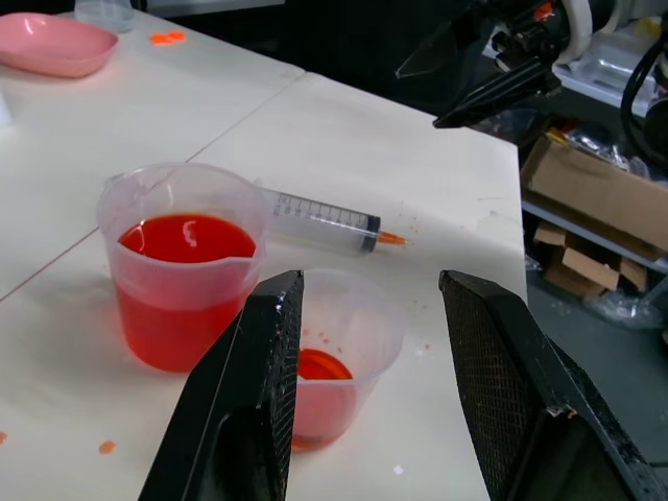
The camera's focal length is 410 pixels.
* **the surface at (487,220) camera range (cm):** 50.9
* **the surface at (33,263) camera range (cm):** 30.9
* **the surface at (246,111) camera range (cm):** 57.2
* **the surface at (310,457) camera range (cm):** 25.5
